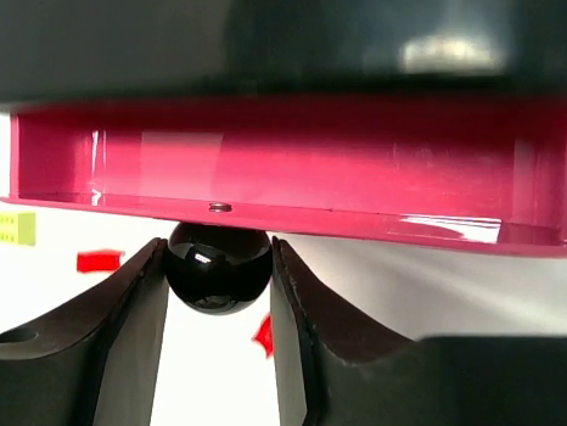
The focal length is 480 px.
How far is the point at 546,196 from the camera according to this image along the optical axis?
0.108 m

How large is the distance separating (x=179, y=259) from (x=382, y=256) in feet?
0.542

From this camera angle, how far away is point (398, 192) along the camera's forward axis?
12.4 centimetres

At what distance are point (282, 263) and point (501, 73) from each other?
0.224 feet

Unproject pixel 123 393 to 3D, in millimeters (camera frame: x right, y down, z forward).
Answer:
(-29, 33, 86)

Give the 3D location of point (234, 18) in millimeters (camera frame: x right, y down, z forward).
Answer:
(-10, -38, 91)

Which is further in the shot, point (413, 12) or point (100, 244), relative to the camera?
point (100, 244)

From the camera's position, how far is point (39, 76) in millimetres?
122

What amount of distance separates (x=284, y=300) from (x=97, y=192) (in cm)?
10.3

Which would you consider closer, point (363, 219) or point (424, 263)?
point (363, 219)

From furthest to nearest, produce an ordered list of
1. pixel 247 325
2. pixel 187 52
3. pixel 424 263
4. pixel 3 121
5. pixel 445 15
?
pixel 3 121 > pixel 247 325 > pixel 424 263 > pixel 187 52 > pixel 445 15

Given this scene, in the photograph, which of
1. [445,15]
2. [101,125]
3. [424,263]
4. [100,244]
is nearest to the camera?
[445,15]

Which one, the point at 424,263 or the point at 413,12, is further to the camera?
the point at 424,263

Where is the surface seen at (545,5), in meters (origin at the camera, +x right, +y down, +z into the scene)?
(0.037, -0.029, 0.069)

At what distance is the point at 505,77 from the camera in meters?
0.072

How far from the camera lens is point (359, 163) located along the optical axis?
12.7 cm

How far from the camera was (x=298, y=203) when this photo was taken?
13.8cm

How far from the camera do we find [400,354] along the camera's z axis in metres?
0.041

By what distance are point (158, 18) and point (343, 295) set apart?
211 millimetres

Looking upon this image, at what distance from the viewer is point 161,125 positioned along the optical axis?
6.22 inches

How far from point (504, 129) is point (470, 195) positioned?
0.017 metres

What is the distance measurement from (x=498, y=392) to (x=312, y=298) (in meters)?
0.066

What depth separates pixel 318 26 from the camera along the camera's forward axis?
0.273 feet
